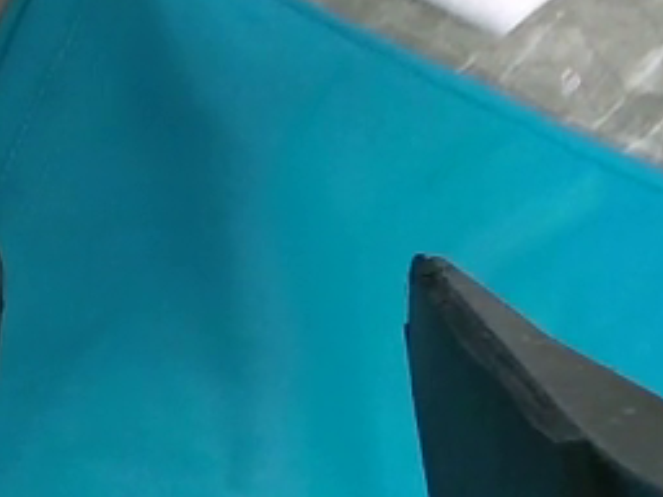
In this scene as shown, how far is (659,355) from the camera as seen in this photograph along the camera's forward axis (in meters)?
0.34

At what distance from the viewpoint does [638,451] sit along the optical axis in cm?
8.2

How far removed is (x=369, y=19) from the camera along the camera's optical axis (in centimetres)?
23.9

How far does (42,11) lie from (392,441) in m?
0.16

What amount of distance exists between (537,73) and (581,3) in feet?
0.07

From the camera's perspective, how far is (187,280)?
0.25m

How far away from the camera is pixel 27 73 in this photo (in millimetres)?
205

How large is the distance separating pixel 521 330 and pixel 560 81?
176mm

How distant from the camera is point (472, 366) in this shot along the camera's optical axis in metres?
0.11

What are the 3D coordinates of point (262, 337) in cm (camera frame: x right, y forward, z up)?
(-1.8, 26.5, -2.3)

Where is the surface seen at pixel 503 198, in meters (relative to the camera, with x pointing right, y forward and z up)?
(0.047, 0.283, 0.014)

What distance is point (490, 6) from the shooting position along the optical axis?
0.768ft

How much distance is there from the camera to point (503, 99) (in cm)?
26.7

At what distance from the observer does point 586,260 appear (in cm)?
30.9

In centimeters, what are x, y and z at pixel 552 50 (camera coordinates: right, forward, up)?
(5.8, 27.0, 5.3)

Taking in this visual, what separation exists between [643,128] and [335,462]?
0.427 feet

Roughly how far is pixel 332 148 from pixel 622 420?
0.546 feet

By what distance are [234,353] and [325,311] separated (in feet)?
0.09
